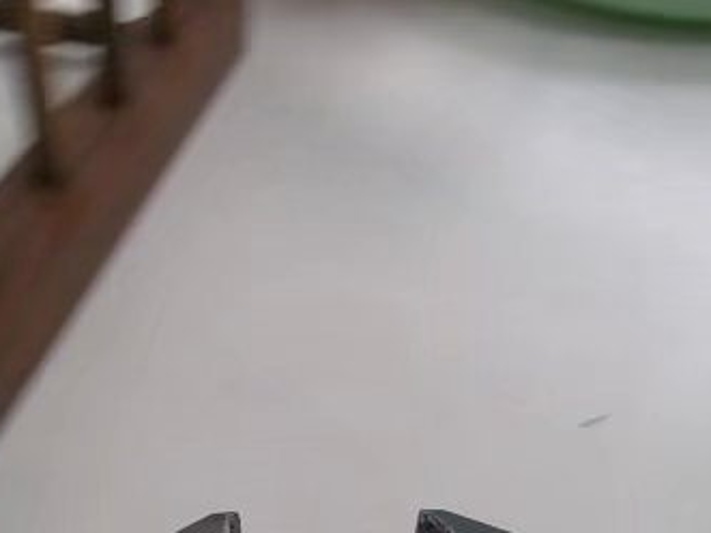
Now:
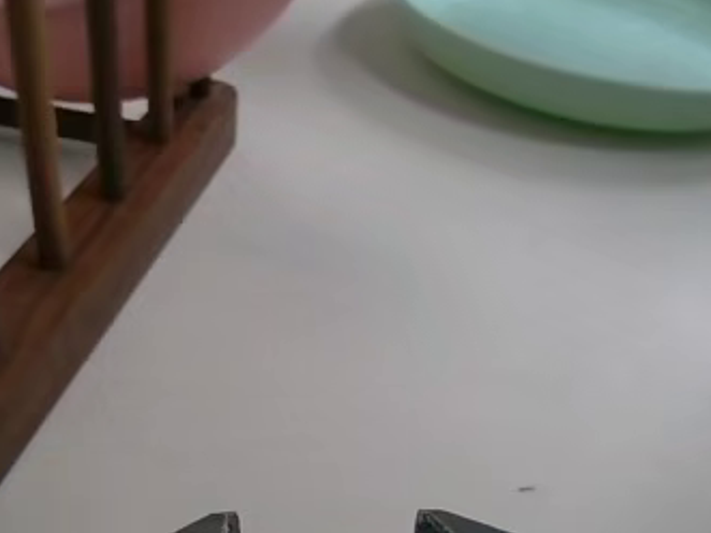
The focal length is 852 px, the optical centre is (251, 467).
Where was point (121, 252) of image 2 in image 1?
[126, 166]
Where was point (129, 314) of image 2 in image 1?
[138, 237]
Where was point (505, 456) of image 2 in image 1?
[559, 389]
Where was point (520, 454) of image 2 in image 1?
[575, 387]
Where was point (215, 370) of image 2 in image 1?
[234, 298]
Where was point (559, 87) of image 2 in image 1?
out of view
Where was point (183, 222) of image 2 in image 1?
[194, 133]
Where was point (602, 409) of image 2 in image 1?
[664, 335]
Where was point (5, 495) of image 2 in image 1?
[5, 441]
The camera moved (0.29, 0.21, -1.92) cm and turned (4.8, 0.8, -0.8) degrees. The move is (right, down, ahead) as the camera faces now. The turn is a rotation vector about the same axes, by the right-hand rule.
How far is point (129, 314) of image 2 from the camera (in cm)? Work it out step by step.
Match in image 1: (138, 237)
Lens distortion: small
Corrected for the turn = (138, 237) rotated by (-4.8, -0.8, 0.8) degrees = (131, 310)
Parallax in y = 310 − 314 = -4 px, too small to triangulate
Depth ≈ 23.7 cm
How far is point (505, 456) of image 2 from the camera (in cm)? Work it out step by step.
Match in image 1: (559, 389)
Lens distortion: small
Corrected for the turn = (559, 389) rotated by (-4.8, -0.8, 0.8) degrees = (545, 465)
Parallax in x = 545 − 505 = 40 px
Pixels from centre = 545 − 251 = 294 px
Depth = (focal length × move right − pixels from centre × move ahead) / parallax = (852 × 0.29 − 294 × (-1.92)) / 40 = (247.08 − (-564.48)) / 40 = 811.56 / 40 = 20.3 cm
